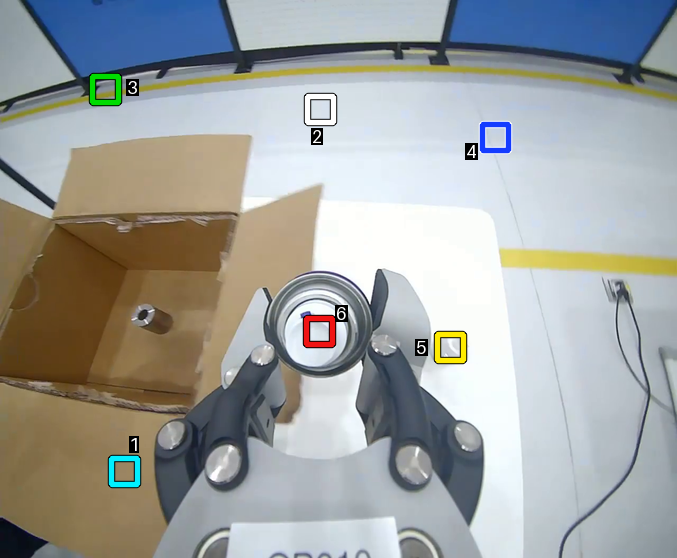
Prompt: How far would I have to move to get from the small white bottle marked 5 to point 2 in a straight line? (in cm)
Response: 186 cm

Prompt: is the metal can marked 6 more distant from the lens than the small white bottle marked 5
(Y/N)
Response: N

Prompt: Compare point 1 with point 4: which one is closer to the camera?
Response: Point 1

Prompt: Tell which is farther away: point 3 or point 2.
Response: Point 3

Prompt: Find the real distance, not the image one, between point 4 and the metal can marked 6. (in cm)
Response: 186 cm

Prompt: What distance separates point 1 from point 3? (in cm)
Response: 315 cm

